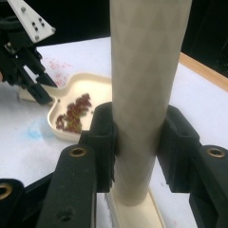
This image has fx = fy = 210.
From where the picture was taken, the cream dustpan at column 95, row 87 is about 41.3 cm away.
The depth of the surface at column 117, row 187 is 12.6 cm.
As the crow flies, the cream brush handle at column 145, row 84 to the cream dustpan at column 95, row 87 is 34.8 cm.
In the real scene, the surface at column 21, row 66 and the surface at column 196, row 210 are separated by 31.4 cm, point to point.
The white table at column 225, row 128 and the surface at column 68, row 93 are 29.3 cm apart.
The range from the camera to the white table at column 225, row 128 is 36.5 cm.
